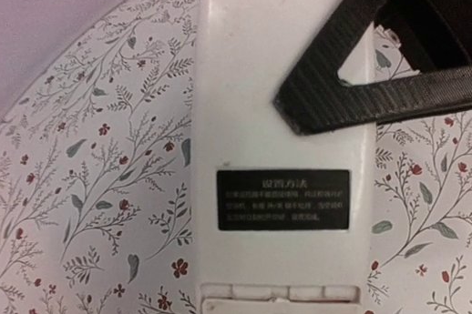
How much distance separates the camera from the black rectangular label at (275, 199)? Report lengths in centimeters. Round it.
Its depth is about 8 cm.
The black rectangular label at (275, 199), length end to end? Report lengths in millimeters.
About 35 mm.
